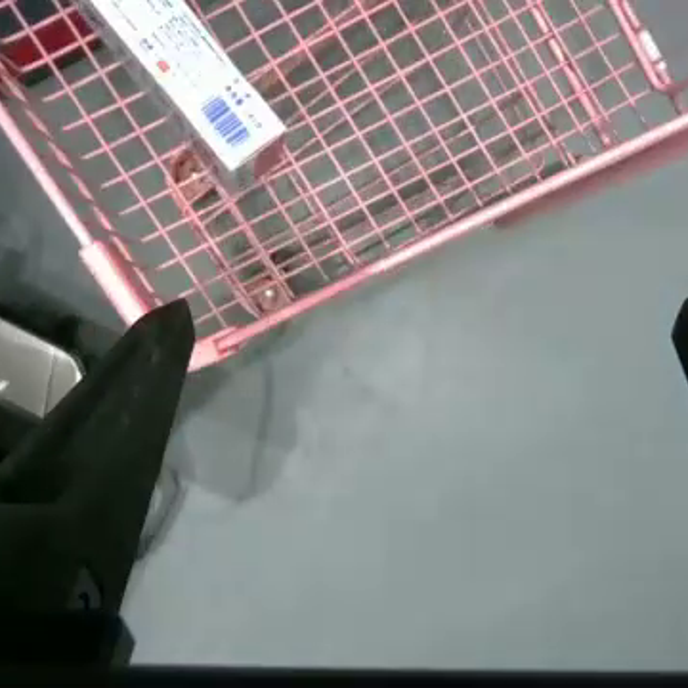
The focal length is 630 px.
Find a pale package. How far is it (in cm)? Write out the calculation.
Pixel: (157, 31)
Edge pixels: (163, 96), (221, 50)
Span in pixels = √((221 − 163)² + (96 − 50)²) = 74 px
Real span ≈ 4.3 cm
Distance from the camera = focal length × real span ÷ span in pixels = 630 × 4.3 ÷ 74 = 36.6 cm
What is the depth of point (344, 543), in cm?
109.1
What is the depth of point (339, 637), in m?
1.12
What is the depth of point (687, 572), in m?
1.14
